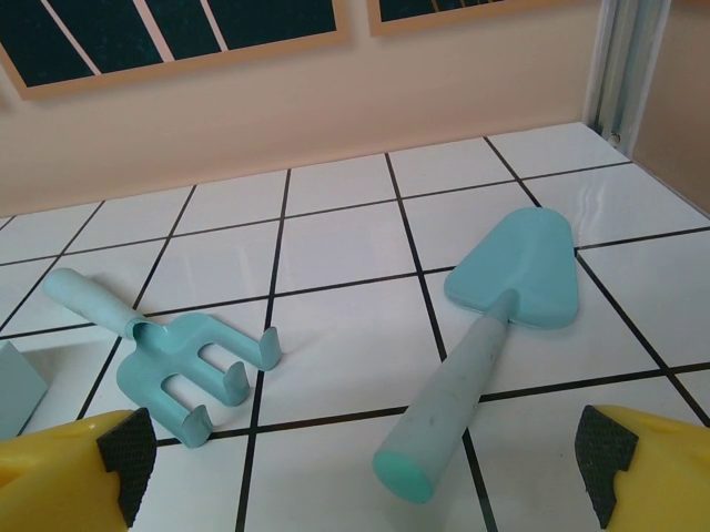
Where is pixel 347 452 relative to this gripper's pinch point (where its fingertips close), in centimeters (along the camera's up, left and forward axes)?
(-4.8, 0.5, 10.4)

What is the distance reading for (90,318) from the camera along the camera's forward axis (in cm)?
28.7

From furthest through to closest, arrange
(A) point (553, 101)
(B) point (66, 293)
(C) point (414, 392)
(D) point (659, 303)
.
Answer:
(A) point (553, 101), (B) point (66, 293), (D) point (659, 303), (C) point (414, 392)

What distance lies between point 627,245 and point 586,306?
6.8 centimetres

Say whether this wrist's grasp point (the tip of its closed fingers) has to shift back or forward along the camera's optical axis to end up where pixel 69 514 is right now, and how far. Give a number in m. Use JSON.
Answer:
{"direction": "back", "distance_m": 0.025}

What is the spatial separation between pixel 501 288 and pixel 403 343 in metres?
0.065

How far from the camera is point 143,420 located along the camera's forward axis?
0.090 m

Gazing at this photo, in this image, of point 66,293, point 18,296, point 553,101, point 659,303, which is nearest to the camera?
point 659,303

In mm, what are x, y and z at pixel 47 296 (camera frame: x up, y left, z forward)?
(-20, 237, 334)

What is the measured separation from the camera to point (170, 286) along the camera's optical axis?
1.047 ft

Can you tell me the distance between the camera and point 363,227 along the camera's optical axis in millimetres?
342

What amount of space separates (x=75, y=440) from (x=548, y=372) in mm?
200

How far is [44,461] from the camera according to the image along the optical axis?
0.224ft

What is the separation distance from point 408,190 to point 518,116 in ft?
0.596

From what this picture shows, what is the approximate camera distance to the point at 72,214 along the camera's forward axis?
17.52 inches

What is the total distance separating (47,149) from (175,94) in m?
0.156

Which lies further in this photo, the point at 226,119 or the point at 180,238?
the point at 226,119

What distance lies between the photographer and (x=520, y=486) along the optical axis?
17.4cm

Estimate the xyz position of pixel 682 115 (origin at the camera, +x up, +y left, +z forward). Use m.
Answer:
(0.133, -0.281, 0.372)

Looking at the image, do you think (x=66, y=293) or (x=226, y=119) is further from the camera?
(x=226, y=119)

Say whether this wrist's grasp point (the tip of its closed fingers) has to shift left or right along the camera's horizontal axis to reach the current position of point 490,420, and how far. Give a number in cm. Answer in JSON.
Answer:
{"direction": "right", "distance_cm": 6.0}

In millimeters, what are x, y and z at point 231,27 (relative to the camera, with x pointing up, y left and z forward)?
(227, 115, 404)

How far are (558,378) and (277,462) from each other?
0.138 metres

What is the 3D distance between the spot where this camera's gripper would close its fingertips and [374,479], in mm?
108

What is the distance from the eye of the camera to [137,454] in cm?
8.7

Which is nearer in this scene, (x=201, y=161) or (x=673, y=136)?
(x=673, y=136)

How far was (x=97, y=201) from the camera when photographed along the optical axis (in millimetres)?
493
